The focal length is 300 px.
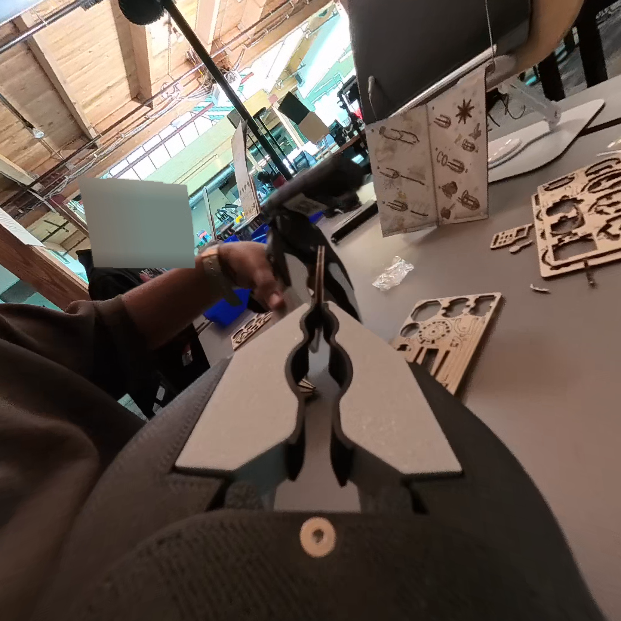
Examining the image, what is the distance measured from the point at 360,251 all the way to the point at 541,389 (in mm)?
447

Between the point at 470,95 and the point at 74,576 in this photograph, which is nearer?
the point at 74,576

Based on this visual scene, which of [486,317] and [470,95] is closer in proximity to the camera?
[486,317]

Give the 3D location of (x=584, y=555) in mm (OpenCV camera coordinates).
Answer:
(123, 110, 123)

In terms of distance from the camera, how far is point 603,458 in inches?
5.62

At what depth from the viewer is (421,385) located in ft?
0.274

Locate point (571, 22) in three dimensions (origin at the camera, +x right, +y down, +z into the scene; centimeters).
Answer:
(25.2, -27.4, 29.8)

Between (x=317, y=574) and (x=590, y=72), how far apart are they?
2.268m

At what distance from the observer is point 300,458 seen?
75 mm

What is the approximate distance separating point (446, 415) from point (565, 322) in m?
0.207

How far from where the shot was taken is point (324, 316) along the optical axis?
0.406 ft

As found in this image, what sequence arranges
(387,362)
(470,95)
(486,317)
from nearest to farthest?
(387,362) → (486,317) → (470,95)

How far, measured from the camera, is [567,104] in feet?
1.633

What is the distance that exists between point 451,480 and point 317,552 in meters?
0.031

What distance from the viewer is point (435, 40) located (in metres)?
0.408

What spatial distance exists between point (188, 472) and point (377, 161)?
19.81 inches

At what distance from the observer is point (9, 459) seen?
0.255 metres

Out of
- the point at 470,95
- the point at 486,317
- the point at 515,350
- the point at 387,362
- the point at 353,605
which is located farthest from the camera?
the point at 470,95

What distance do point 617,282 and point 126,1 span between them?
7.186 ft

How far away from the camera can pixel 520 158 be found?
17.69 inches

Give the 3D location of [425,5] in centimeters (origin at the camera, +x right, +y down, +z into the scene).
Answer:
(15.0, -38.7, 40.7)

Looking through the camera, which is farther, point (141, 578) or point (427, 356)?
point (427, 356)

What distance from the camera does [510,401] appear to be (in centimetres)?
19.4
